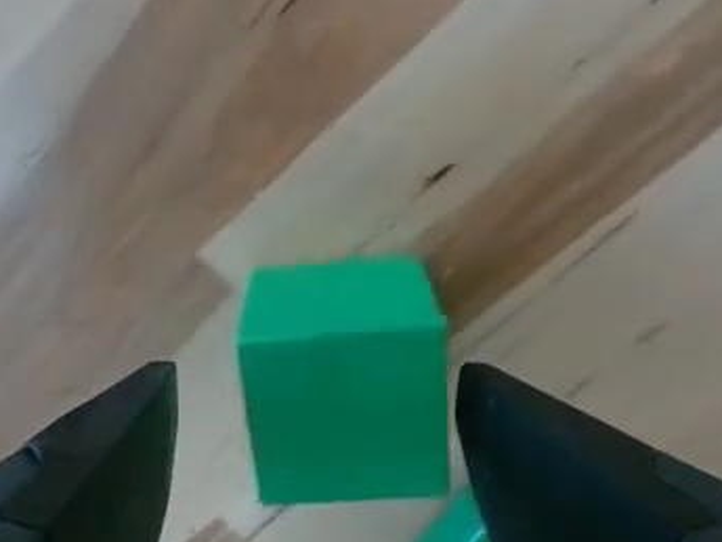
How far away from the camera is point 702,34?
4.65 inches

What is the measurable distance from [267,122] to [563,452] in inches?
2.82

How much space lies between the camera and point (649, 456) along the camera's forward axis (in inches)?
3.09

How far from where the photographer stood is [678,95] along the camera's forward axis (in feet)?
0.398

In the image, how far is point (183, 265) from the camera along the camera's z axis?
126 millimetres

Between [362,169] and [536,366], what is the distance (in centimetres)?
5.2

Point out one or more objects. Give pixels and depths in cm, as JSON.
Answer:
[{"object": "green cube", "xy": [341, 383], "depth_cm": 10.3}]

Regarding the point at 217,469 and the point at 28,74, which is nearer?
the point at 28,74

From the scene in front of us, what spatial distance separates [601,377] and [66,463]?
0.104m

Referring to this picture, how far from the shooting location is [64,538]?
2.29 inches

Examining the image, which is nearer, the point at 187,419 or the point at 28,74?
the point at 28,74

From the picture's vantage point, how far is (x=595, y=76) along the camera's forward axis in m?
0.119

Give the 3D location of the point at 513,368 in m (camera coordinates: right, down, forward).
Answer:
(0.029, 0.019, 0.137)

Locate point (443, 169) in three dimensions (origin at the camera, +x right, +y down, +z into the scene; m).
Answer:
(0.014, -0.018, 0.123)

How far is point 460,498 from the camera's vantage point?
0.468ft

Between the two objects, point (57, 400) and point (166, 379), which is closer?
point (166, 379)

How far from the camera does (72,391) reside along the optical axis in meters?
0.133

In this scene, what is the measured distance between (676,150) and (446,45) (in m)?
0.044
